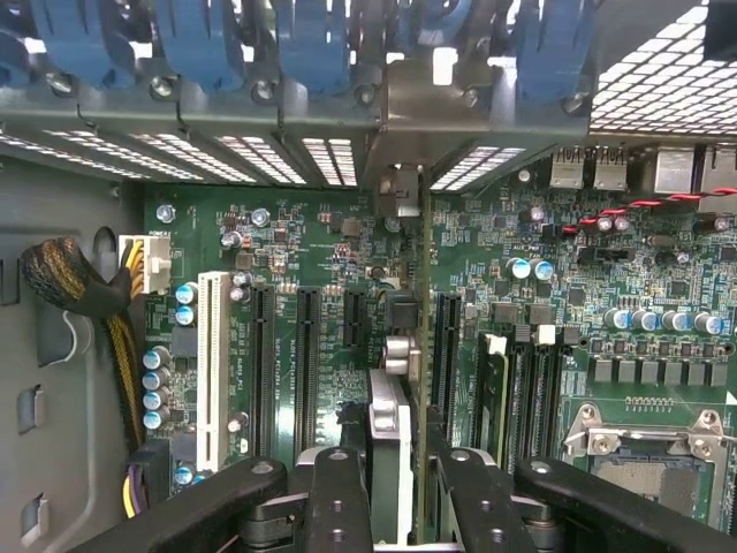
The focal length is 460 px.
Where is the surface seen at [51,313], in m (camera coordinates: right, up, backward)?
(-0.108, -0.011, -0.154)

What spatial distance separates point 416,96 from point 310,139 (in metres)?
0.027

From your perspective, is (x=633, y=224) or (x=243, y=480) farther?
(x=633, y=224)

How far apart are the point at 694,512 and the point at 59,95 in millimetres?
286

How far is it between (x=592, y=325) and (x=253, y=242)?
6.17 inches

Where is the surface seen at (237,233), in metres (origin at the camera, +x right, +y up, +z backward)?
(-0.057, 0.021, -0.199)

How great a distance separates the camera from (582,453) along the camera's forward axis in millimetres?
207

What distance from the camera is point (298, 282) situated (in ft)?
0.664

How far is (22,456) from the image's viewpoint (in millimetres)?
145

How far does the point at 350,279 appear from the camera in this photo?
202 mm

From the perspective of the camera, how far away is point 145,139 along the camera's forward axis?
0.109 m

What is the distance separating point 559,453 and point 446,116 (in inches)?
7.00

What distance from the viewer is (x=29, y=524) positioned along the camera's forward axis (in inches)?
5.87

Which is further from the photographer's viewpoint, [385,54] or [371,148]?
[371,148]

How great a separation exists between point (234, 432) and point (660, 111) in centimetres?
20.5

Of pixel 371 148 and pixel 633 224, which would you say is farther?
pixel 633 224

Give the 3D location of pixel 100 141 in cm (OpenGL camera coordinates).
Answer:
(-6.6, 3.5, -11.1)

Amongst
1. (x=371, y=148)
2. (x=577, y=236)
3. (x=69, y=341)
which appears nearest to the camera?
(x=371, y=148)

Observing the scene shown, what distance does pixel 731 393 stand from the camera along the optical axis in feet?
0.677

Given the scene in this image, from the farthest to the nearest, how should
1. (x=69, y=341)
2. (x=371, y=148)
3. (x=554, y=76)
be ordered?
(x=69, y=341), (x=371, y=148), (x=554, y=76)

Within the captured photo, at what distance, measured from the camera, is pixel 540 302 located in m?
0.203

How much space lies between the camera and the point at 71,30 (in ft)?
0.247

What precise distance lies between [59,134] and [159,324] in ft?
0.379
